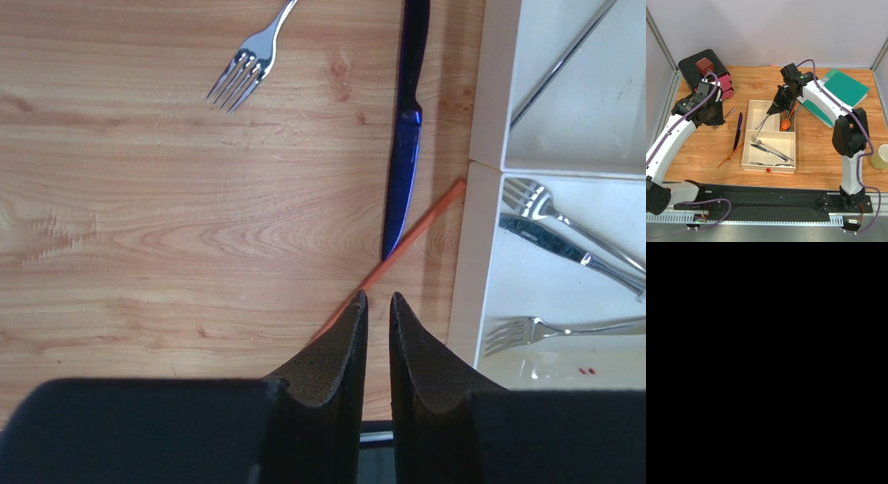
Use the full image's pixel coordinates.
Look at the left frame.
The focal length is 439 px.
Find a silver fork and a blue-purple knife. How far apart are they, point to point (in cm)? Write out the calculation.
Silver fork: at (247, 63), depth: about 29.3 cm
Blue-purple knife: at (404, 152), depth: about 32.1 cm
Offset across the image: about 12.0 cm
Depth offset = 32.1 - 29.3 = 2.8 cm
Straight-line distance = sqrt(offset across the image^2 + depth offset^2) = sqrt(12.0^2 + 2.8^2) = 12.3 cm
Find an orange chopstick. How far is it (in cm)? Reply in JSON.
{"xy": [410, 241], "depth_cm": 34.0}
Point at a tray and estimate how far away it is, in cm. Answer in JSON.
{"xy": [461, 272], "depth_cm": 33.8}
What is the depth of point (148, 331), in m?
0.343
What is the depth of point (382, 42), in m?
0.300
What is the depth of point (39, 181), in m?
0.302
